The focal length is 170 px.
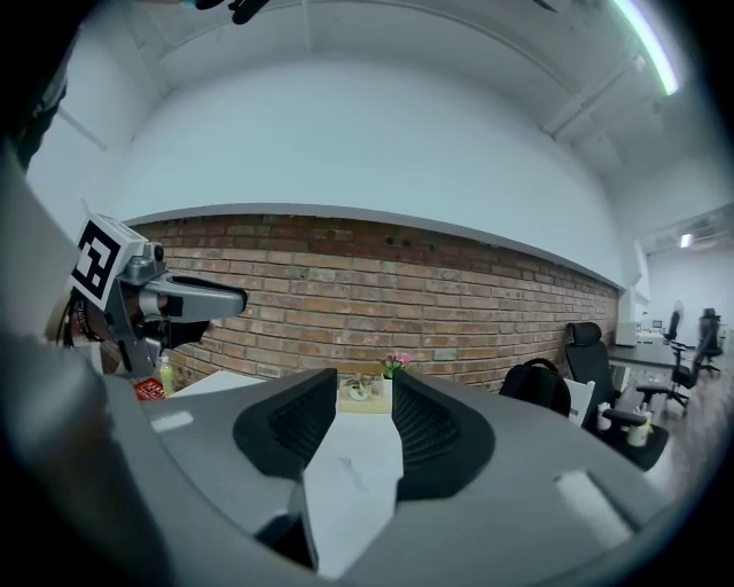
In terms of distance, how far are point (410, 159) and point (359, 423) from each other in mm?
952

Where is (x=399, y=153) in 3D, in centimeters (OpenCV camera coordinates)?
(12.7, -55.2, 60.2)

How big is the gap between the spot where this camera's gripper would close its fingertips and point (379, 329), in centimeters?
57.5

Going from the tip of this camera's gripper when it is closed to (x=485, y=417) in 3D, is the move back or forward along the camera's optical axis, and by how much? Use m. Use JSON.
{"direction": "back", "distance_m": 0.064}

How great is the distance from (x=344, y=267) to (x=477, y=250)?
63.3 cm

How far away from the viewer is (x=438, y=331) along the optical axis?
691 millimetres

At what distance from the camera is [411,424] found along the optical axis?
0.253 ft

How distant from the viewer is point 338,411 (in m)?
0.475

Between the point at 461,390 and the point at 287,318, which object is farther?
the point at 287,318

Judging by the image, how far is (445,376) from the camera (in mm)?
673

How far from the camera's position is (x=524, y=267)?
775mm

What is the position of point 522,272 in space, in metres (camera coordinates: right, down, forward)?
(0.847, -0.085, 0.771)

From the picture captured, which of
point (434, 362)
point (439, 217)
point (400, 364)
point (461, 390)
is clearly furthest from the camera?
point (434, 362)

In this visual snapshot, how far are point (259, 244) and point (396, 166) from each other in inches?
25.22

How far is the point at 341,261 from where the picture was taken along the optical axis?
68.1cm

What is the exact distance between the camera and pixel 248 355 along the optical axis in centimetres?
60.4

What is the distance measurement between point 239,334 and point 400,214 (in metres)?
0.792

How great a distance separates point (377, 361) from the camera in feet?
2.146

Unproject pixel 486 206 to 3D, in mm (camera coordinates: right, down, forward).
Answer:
(506, -346, 620)

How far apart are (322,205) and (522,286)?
105.1 centimetres

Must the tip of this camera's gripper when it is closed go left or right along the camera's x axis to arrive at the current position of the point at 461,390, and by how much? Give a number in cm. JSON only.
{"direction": "right", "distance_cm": 4.9}

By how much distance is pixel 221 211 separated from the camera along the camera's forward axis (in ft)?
1.841

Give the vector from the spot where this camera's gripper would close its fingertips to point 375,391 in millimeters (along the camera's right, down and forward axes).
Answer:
(32, 310, 446)

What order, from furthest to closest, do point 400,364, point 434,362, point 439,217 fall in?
point 434,362, point 439,217, point 400,364

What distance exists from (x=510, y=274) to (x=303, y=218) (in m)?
1.049

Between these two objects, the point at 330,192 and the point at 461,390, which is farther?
the point at 330,192

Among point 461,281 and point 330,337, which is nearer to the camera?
point 330,337
